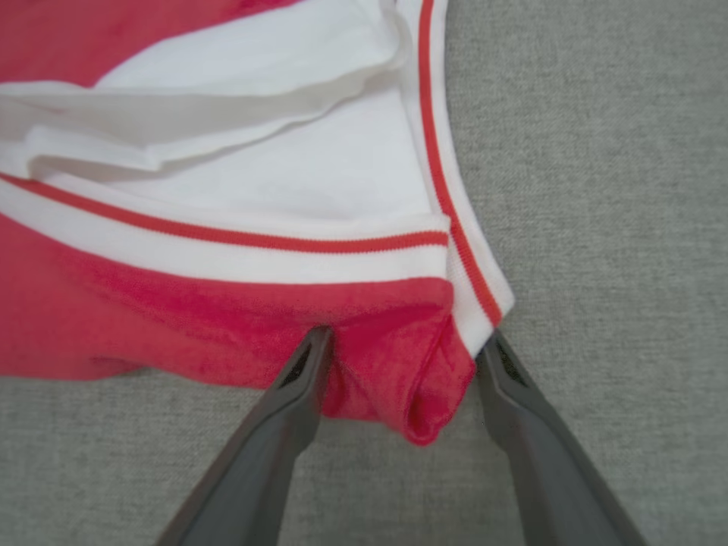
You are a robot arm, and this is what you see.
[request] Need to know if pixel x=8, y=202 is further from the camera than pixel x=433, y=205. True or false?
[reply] True.
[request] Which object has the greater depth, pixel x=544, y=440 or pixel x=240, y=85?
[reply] Pixel x=240, y=85.
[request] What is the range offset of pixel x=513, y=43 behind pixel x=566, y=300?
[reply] 0.027 meters.
